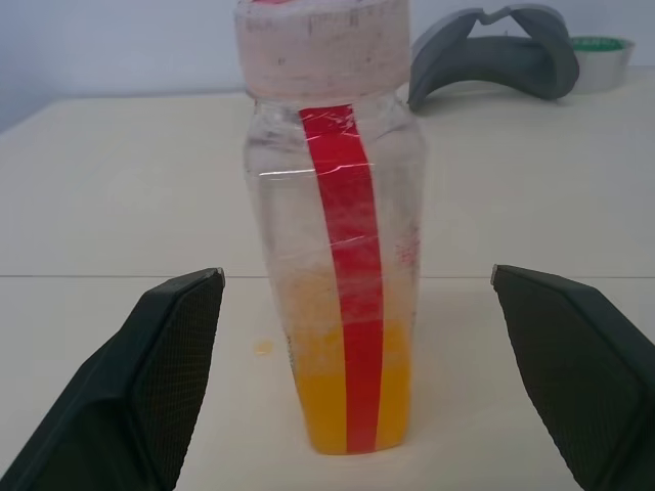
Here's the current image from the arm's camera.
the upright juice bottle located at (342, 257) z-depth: 102mm
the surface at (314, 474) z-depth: 162mm
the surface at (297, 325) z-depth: 119mm
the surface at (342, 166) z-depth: 88mm
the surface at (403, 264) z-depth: 108mm
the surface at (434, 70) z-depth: 409mm
